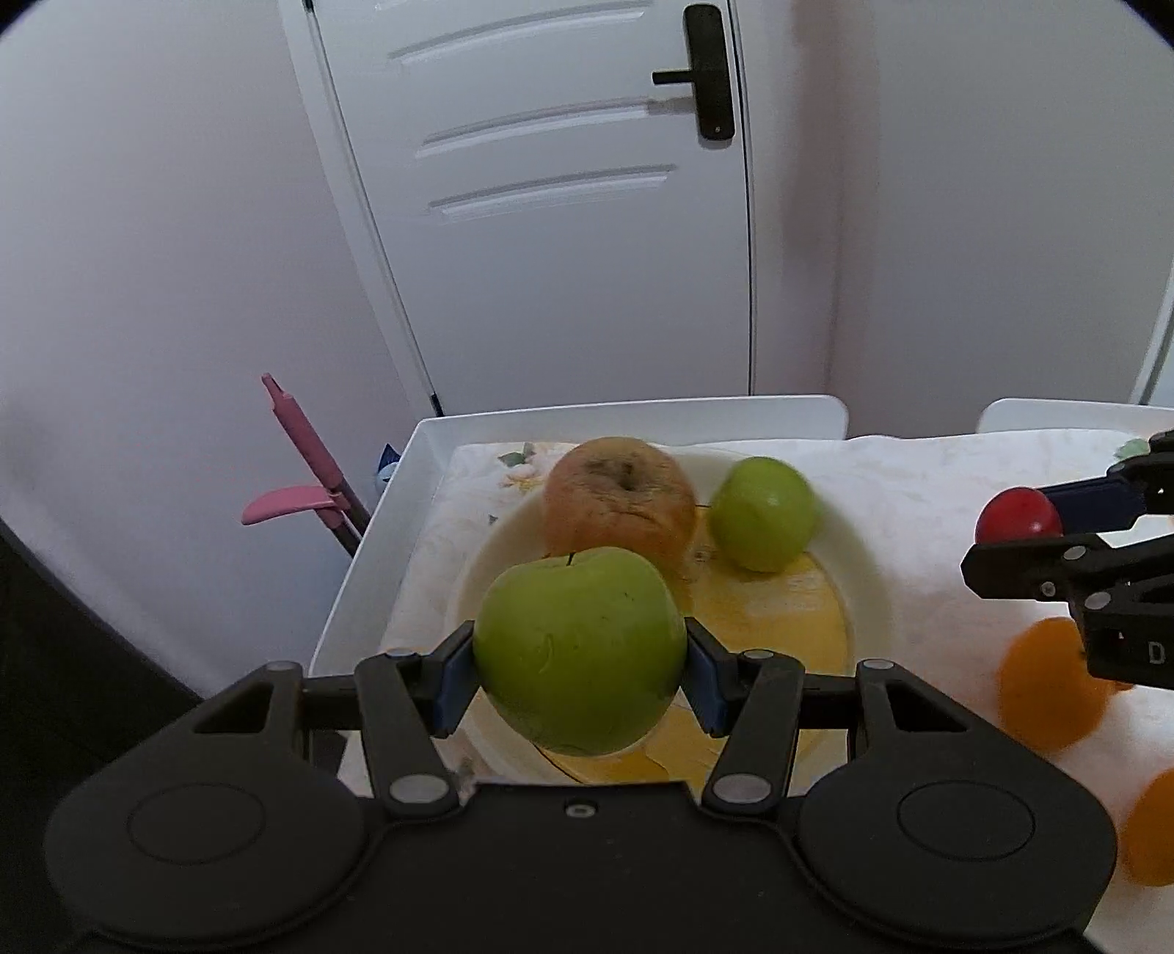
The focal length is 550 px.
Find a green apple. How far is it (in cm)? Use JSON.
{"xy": [580, 637], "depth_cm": 11.3}
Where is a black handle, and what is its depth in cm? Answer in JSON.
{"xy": [706, 71], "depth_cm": 71.1}
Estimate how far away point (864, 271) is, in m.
0.839
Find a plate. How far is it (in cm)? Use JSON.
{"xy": [821, 610], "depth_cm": 23.9}
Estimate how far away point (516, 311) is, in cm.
112.4
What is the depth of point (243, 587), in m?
0.711
